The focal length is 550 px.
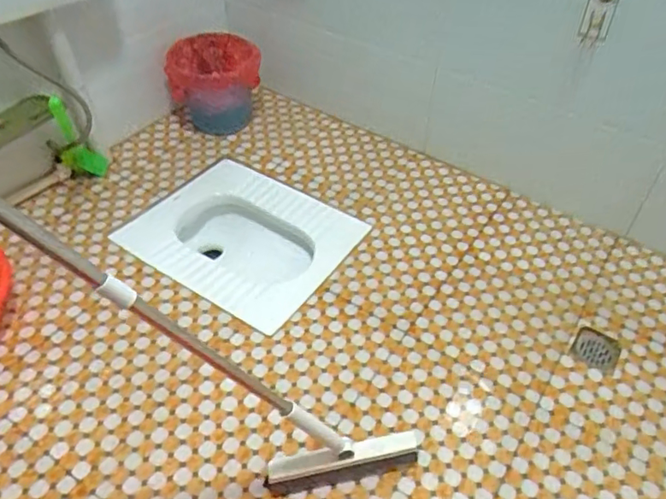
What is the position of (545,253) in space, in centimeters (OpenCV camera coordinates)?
(52.5, 0.9, 133.5)

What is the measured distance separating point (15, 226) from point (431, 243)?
3.343 feet

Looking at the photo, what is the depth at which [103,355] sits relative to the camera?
44.29 inches

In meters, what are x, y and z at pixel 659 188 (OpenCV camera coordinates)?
(0.826, -0.155, 1.354)

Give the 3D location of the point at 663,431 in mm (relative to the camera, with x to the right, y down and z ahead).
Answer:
(628, 347, 1019)

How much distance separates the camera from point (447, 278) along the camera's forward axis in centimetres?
128.2

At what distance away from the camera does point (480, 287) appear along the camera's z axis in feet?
4.172

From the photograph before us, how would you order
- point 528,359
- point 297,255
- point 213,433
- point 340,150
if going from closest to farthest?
point 213,433 → point 528,359 → point 297,255 → point 340,150

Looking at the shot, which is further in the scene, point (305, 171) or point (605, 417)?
point (305, 171)

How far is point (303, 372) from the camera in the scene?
1.097m

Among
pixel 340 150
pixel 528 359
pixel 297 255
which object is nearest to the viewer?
pixel 528 359

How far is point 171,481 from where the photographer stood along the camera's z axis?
956 millimetres

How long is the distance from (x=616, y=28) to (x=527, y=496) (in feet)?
3.125

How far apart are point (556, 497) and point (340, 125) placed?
1.201 metres

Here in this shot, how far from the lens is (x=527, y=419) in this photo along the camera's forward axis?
104.3 cm

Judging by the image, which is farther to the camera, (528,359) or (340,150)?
(340,150)

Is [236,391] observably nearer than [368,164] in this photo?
Yes

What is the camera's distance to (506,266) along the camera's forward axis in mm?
1316

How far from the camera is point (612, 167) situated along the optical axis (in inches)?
56.67

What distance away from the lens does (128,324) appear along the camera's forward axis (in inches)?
46.25

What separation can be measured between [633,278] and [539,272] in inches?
8.93

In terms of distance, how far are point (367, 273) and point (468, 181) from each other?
43.3 centimetres

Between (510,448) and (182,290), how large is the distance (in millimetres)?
756
